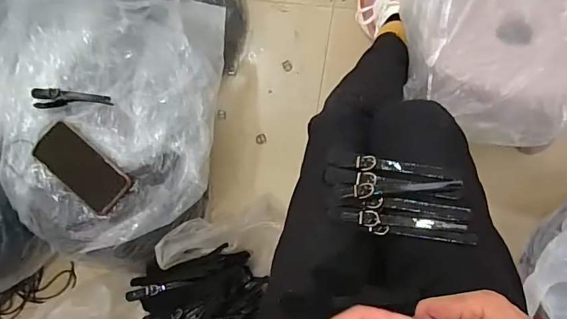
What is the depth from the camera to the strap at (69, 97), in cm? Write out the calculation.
Opposite edges: (33, 98), (109, 96)
True size across the view: about 12.8 cm
Size in pixels = sqrt((109 - 33)^2 + (98 - 96)^2) = 76 px
Focal length: about 410 px
Distance from the camera = focal length * true size / size in pixels = 410 * 12.8 / 76 = 69.1 cm
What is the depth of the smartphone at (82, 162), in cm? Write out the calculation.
Opposite edges: (44, 133), (118, 201)
True size across the view: about 16.1 cm
Size in pixels = sqrt((118 - 44)^2 + (201 - 133)^2) = 100 px
Distance from the camera = focal length * true size / size in pixels = 410 * 16.1 / 100 = 66.0 cm
